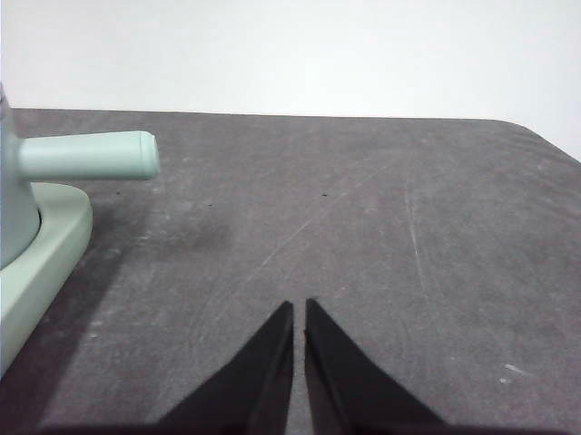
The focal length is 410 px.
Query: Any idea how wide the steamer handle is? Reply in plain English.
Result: 2.8 centimeters wide.
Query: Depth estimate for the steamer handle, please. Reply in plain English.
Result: I'd say 25.3 centimeters.
